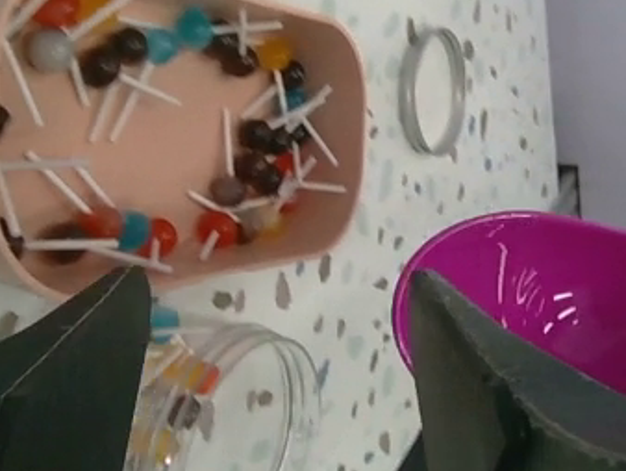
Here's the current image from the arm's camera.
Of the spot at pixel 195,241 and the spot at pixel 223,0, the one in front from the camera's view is the spot at pixel 223,0.
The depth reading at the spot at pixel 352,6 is 390 millimetres.
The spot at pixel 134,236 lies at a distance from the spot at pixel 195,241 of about 43 millimetres.
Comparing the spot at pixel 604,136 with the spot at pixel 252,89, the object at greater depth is the spot at pixel 604,136.
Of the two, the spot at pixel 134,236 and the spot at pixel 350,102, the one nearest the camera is the spot at pixel 134,236.
